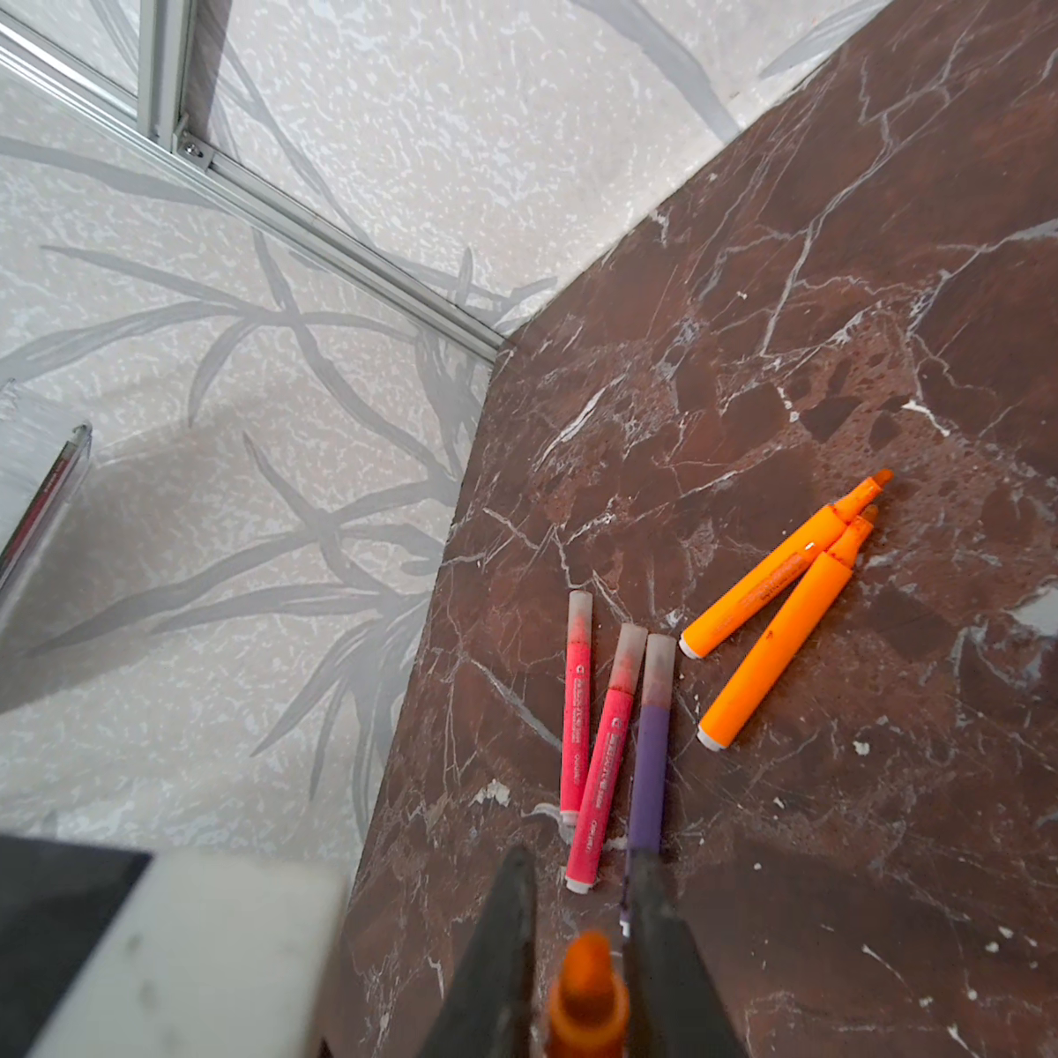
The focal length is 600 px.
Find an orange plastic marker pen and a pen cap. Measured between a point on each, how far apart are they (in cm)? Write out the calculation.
Orange plastic marker pen: pixel (785, 563), depth: about 27.0 cm
Pen cap: pixel (868, 490), depth: about 25.3 cm
Gap across the image: about 4.2 cm
Depth gap = 27.0 - 25.3 = 1.7 cm
Straight-line distance = sqrt(gap across the image^2 + depth gap^2) = sqrt(4.2^2 + 1.7^2) = 4.5 cm
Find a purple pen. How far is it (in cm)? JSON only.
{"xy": [661, 648], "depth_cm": 31.9}
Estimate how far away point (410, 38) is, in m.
0.48
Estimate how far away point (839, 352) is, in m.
0.30
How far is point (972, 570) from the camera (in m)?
0.22
